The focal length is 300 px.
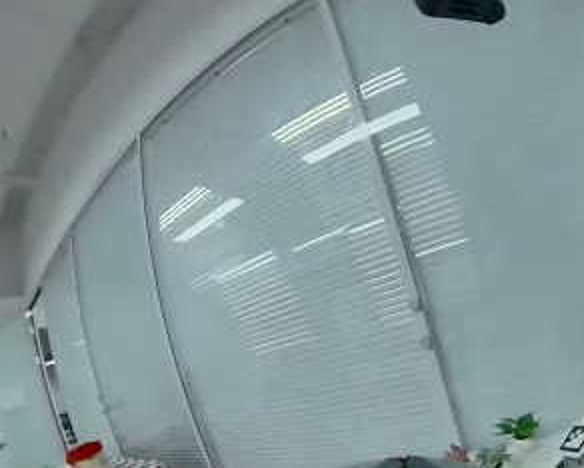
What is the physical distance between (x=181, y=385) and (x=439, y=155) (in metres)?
1.363

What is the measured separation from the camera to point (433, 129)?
78.7 cm

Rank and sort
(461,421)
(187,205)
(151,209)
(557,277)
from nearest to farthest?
(557,277)
(461,421)
(187,205)
(151,209)

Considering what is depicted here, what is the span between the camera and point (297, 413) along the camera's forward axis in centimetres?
92.1

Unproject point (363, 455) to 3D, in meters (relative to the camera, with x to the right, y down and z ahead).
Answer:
(0.174, 0.677, 0.760)

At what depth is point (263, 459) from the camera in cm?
100.4

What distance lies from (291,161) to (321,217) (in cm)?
23.3

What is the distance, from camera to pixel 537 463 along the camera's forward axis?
381 millimetres

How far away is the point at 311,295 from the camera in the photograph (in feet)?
3.056

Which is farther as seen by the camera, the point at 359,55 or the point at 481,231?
the point at 359,55

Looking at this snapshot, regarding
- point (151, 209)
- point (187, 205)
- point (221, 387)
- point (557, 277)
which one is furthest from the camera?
point (151, 209)

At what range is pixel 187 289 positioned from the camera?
130.6 centimetres

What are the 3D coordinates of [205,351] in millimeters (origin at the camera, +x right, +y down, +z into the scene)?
(-370, 446, 1214)

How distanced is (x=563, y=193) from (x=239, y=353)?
1149mm

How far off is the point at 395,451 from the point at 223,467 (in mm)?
853

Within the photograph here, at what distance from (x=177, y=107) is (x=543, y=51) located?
1.498 m

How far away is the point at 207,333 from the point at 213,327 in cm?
4.7

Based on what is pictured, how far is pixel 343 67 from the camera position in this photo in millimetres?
981

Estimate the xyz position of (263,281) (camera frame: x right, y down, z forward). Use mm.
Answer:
(-100, 154, 1055)

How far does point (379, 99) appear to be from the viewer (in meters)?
0.905

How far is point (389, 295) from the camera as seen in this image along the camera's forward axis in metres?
0.777

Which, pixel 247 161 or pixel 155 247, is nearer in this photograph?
pixel 247 161

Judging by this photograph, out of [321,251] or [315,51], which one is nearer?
[321,251]
